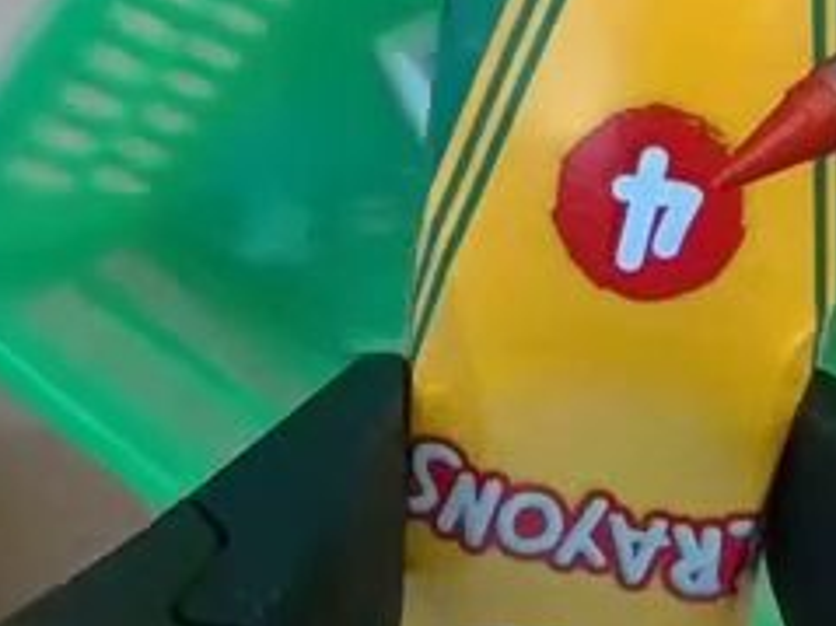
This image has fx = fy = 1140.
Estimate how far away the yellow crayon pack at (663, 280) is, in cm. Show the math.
True size ≈ 3.2 cm
Edges: (419, 243), (834, 307)
Size in the image = √((834 - 419)² + (307 - 243)²) = 420 px
Depth = focal length × true size / size in the image = 1140 × 3.2 / 420 = 8.7 cm
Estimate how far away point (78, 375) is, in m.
0.168
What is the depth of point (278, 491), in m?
0.076
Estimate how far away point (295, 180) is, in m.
0.208
